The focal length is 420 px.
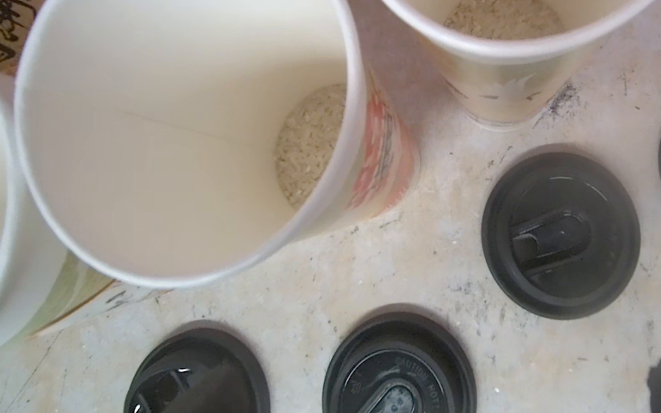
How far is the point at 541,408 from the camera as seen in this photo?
0.765ft

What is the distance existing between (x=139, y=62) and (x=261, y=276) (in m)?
0.169

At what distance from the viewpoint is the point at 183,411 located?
0.306 feet

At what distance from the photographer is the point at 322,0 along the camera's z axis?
0.112 meters

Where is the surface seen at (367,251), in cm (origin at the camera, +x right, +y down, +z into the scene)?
(2.5, 2.6, 27.3)

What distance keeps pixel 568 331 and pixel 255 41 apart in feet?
0.712

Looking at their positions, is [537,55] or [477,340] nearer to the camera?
[537,55]

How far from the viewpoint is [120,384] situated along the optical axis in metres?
0.328

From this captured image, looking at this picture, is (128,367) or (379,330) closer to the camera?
(379,330)

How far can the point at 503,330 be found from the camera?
0.242 metres

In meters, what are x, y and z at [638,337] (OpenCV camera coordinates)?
(0.174, 0.071, 0.214)

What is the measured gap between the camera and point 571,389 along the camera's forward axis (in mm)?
227

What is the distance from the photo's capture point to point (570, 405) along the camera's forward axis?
22.7 cm

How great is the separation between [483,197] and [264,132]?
130mm

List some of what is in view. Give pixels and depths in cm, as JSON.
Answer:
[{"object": "cups", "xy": [185, 96], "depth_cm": 17.2}]

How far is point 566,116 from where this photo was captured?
0.230 meters

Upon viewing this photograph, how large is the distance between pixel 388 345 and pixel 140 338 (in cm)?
16.9

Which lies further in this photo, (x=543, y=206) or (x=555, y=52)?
(x=543, y=206)
